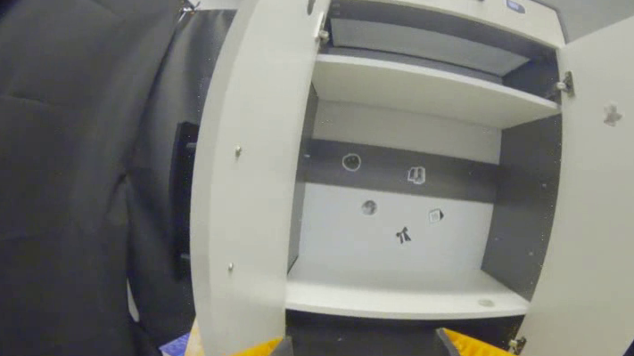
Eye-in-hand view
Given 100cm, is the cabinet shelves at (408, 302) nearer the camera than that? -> yes
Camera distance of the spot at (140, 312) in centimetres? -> 82.3cm, roughly.
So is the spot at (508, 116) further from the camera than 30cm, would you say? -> yes
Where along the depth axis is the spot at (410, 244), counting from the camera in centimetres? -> It's 69.2cm away.
